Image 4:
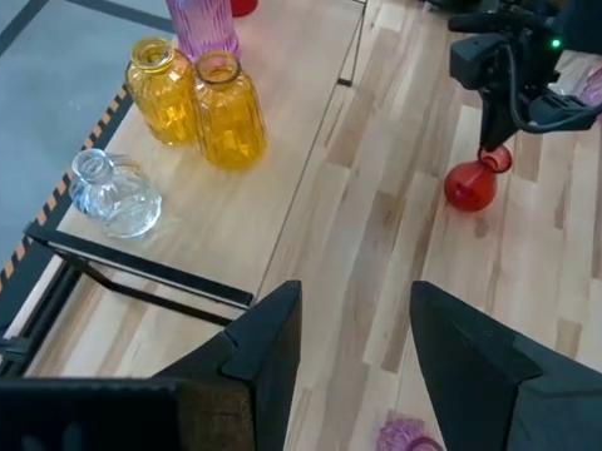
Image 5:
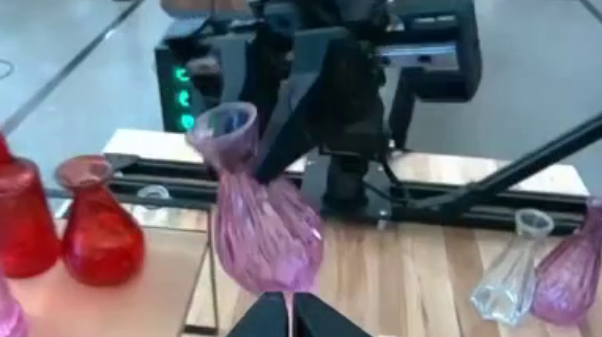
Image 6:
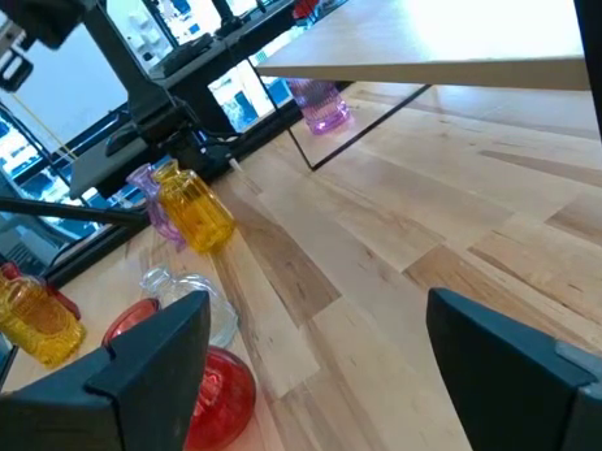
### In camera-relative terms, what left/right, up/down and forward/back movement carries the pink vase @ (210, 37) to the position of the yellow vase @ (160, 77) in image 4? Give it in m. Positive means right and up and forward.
-0.021, -0.068, -0.075

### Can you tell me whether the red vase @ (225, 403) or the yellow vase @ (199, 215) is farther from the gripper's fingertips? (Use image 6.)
yellow vase

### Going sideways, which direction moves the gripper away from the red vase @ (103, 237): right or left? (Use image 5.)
right

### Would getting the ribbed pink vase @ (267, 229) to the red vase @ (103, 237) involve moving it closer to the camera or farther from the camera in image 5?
farther

